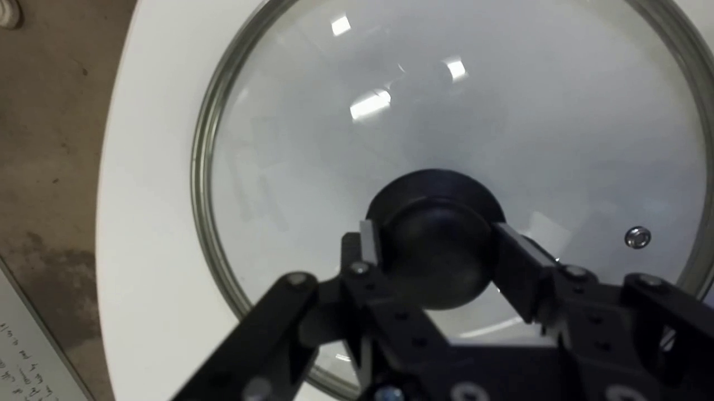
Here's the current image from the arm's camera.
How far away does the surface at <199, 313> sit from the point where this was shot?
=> 25.9 cm
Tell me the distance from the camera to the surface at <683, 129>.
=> 18.1 cm
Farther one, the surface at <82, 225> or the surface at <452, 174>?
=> the surface at <82, 225>
